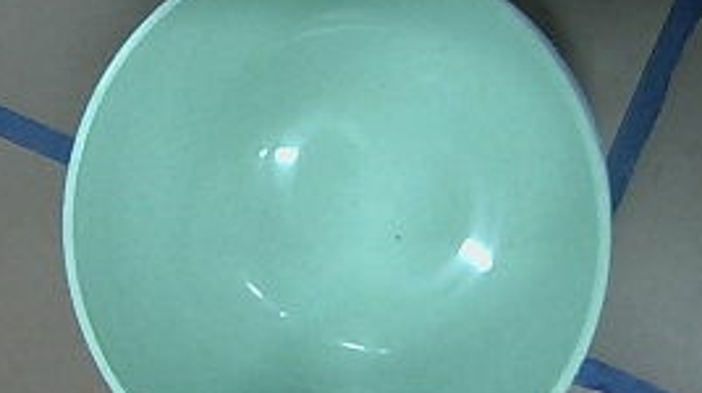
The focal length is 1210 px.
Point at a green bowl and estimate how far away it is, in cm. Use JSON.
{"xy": [339, 205], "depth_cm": 39.2}
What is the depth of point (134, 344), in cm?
34.4
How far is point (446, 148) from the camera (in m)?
0.388
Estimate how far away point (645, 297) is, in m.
0.397
